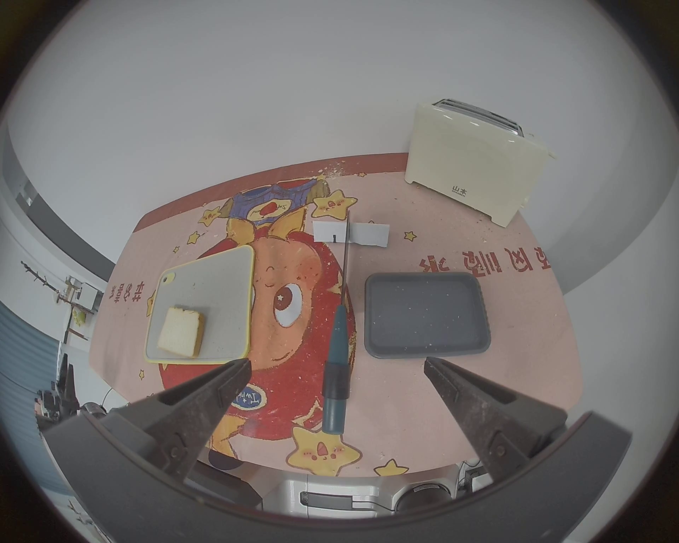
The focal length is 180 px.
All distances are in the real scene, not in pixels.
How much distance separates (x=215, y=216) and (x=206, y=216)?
0.116 ft

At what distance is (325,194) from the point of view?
0.35m

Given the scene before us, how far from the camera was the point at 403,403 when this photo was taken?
171 millimetres

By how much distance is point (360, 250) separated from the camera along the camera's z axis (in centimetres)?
27.4

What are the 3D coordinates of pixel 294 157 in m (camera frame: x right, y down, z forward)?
(-0.114, -0.289, 0.414)

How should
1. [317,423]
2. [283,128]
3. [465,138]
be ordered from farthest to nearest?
[283,128]
[465,138]
[317,423]

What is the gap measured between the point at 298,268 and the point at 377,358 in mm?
167

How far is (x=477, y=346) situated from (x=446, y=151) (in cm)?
29.5

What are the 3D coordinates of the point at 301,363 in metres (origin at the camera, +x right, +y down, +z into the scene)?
(-0.046, 0.112, 0.207)

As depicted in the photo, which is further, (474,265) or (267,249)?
(267,249)

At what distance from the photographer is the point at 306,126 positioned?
0.35 m

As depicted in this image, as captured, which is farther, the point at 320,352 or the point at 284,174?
the point at 284,174

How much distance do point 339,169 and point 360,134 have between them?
0.10m

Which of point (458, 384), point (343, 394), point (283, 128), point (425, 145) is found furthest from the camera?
point (283, 128)

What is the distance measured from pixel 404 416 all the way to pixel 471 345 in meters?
0.11

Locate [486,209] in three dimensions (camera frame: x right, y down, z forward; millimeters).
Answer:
(261, -109, 262)

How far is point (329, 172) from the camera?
38.8cm

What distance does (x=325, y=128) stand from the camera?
351mm

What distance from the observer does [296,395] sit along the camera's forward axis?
0.19m

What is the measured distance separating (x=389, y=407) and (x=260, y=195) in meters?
0.46

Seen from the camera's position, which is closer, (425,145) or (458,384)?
(458,384)

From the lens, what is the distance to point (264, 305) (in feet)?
0.81

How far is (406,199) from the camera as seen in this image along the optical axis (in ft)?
1.04
